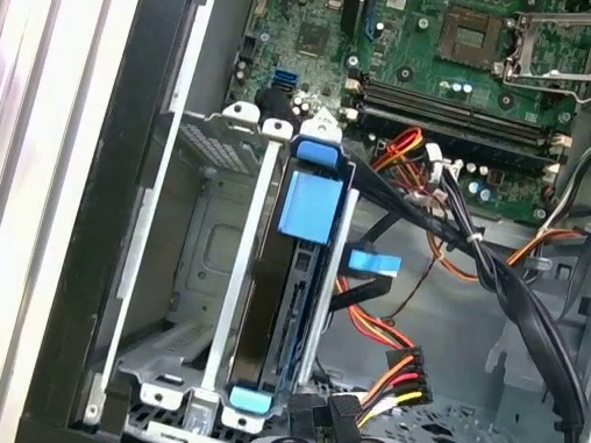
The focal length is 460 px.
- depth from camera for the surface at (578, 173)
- I'd say 329 millimeters.
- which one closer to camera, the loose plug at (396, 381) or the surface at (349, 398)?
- It looks like the surface at (349, 398) is nearer.
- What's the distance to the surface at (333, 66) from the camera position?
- 339 millimeters.
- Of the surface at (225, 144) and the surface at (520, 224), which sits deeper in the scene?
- That's the surface at (520, 224).
